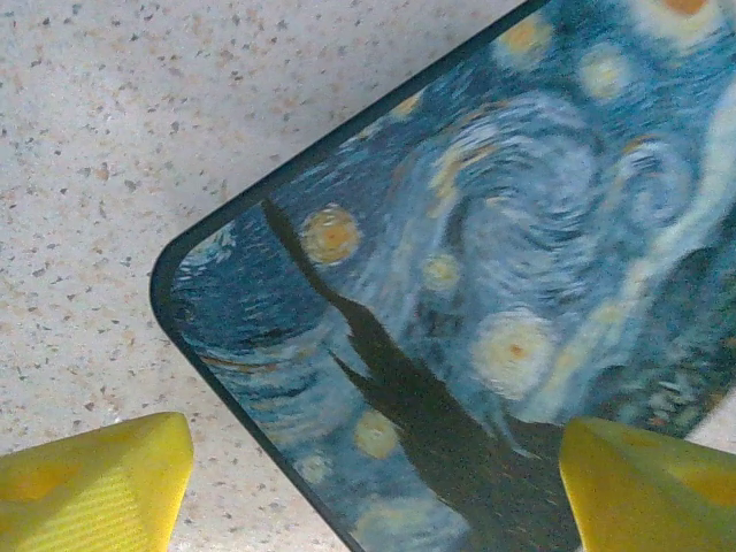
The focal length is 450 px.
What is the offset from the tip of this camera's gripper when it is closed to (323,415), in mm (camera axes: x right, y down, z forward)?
(-11, -3, 7)

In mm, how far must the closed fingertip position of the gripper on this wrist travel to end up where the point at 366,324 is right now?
25

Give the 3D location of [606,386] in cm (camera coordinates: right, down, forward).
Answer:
(6.5, 3.0, 12.1)

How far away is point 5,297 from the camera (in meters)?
0.148

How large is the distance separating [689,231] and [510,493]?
8.9 centimetres

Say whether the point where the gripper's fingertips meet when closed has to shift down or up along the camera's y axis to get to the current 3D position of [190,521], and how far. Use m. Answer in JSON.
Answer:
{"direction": "down", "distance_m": 0.057}

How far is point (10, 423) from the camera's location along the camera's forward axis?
14.9cm

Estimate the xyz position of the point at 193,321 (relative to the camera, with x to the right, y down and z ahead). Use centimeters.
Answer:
(-3.6, 1.0, 9.2)

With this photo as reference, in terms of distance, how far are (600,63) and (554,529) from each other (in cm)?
12.3

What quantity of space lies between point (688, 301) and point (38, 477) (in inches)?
6.18

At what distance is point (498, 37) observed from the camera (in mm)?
108

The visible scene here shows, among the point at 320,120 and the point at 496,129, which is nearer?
the point at 496,129

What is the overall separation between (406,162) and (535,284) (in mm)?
45

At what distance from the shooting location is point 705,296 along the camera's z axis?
0.129 m

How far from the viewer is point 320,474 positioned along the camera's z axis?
0.329 ft

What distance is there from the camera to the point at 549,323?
0.377ft

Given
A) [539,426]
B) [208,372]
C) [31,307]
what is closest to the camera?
[208,372]

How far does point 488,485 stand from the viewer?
0.112 m

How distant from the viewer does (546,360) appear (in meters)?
0.115

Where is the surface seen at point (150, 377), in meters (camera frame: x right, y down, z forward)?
(-0.078, 0.037, 0.160)

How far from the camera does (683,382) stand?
12.8 centimetres

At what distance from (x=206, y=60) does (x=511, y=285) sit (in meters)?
0.134

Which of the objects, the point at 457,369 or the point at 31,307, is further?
the point at 31,307

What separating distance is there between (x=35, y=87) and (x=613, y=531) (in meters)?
0.199

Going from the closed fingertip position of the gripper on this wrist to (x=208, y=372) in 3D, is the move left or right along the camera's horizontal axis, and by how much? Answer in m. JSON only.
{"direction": "left", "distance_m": 0.035}

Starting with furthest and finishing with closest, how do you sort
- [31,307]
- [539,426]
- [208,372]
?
[31,307] → [539,426] → [208,372]

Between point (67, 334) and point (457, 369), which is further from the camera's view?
point (67, 334)
